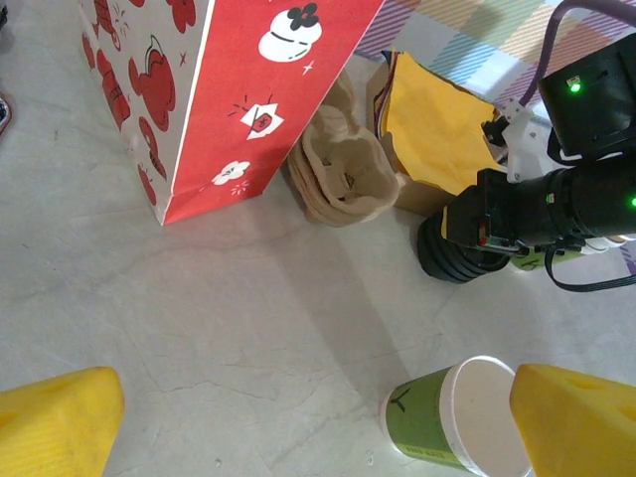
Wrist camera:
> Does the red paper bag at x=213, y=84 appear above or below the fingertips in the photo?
Above
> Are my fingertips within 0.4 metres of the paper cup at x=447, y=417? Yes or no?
Yes
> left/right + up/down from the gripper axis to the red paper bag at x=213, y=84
Left by 5.7 centimetres, then up by 5.4 centimetres
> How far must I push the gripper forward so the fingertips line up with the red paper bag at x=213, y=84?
Approximately 17.1 centimetres
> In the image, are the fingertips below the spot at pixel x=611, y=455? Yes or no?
No
